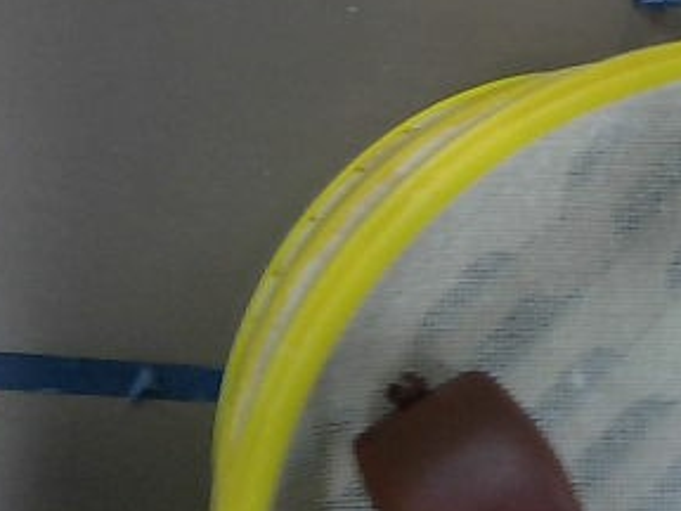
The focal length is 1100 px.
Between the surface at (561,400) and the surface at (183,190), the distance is 131 mm.
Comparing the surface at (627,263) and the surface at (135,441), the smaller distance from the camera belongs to the surface at (627,263).
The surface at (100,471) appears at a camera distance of 319 mm.
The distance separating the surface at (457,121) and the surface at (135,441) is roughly 136 mm.
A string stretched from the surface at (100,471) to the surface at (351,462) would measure 113 mm.
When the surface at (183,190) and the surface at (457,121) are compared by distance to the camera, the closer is the surface at (457,121).
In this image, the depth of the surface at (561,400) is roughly 236 mm.
